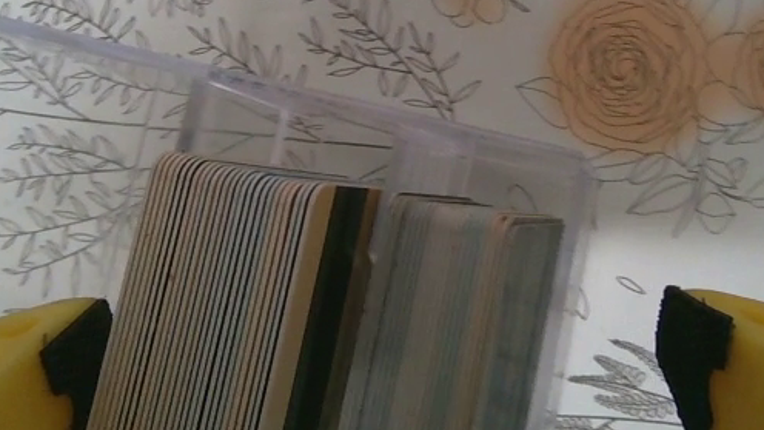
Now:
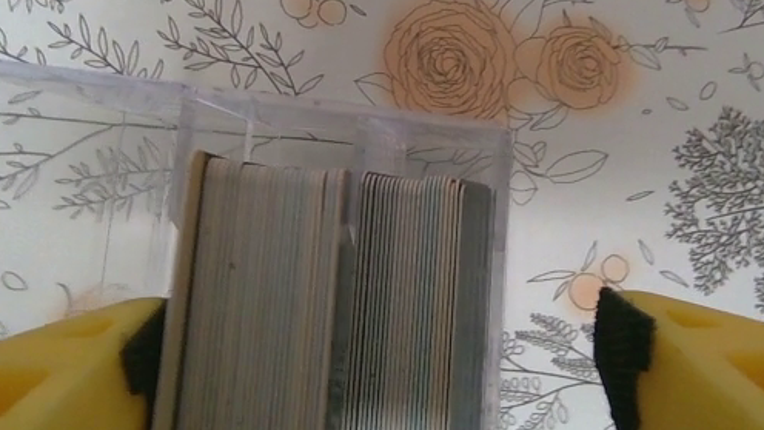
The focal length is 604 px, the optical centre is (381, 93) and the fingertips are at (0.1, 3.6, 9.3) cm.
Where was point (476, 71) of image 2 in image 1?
[659, 75]
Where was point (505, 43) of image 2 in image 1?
[695, 41]
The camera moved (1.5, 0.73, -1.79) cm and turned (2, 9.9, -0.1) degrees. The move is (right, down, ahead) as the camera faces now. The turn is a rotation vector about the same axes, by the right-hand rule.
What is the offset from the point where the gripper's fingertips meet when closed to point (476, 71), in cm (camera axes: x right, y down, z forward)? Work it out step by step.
Same point in image 1: (659, 75)
Lens distortion: small
With the camera's turn undone = (659, 75) rotated by (-2, -9.9, 0.1) degrees = (541, 97)
Shift in x = 541 - 476 = 65 px
Pixels from centre = 541 - 381 = 160 px
Depth = (focal length × move right - pixels from centre × move ahead) / shift = (604 × 1.5 - 160 × (-1.79)) / 65 = (906 - (-286.4)) / 65 = 1192.4 / 65 = 18.3 cm
Right of the camera = (x - centre x) × depth / focal length = (476 - 381) × 18.3 / 604 = 2.9 cm
Down from the camera = (y - centre y) × depth / focal length = (71 - 93) × 18.3 / 604 = -0.7 cm
Offset = (right, down, depth) - fingertips = (2.9, -0.7, 18.3) - (0.1, 3.6, 9.3) = (2.8, -4.3, 9.0) cm
Is that point where the fingertips would close? no
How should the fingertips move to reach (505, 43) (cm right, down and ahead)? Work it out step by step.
Same point in image 1: (695, 41)
Lens distortion: small
With the camera's turn undone = (695, 41) rotated by (-2, -9.9, 0.1) degrees = (572, 66)
Shift in x = 572 - 505 = 67 px
Pixels from centre = 572 - 381 = 191 px
Depth = (focal length × move right - pixels from centre × move ahead) / shift = (604 × 1.5 - 191 × (-1.79)) / 67 = (906 - (-341.89)) / 67 = 1247.89 / 67 = 18.6 cm
Right of the camera = (x - centre x) × depth / focal length = (505 - 381) × 18.6 / 604 = 3.8 cm
Down from the camera = (y - centre y) × depth / focal length = (43 - 93) × 18.6 / 604 = -1.5 cm
Offset = (right, down, depth) - fingertips = (3.8, -1.5, 18.6) - (0.1, 3.6, 9.3) = (3.7, -5.1, 9.3) cm
Is that point where the fingertips would close? no
